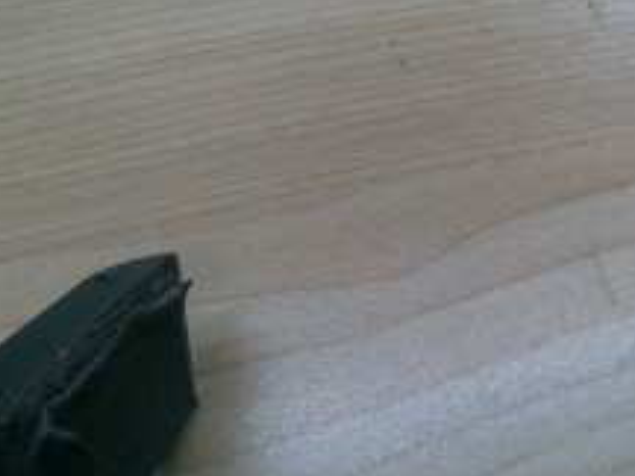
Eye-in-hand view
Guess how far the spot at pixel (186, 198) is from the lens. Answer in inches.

The spot at pixel (186, 198) sits about 4.7 inches away.

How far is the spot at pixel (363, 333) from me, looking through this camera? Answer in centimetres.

10.3 centimetres or so.

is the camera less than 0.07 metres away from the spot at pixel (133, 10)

no

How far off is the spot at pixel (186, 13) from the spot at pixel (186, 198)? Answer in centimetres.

Around 4.7 centimetres, point to point.

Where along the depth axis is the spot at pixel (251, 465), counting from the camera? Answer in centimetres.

It's roughly 9.7 centimetres from the lens.

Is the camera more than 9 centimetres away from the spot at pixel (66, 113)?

yes

